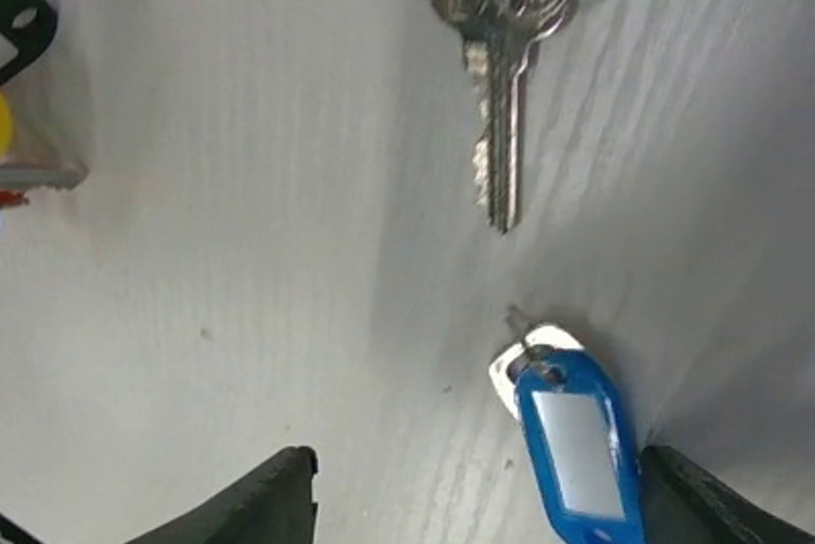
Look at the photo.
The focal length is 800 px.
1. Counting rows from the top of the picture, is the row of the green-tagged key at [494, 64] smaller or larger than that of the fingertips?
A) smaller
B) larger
A) smaller
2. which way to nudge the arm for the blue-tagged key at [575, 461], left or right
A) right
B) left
A) right
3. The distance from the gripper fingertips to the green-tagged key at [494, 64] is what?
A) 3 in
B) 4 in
A) 3 in
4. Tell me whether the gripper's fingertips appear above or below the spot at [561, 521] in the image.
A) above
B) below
A) above
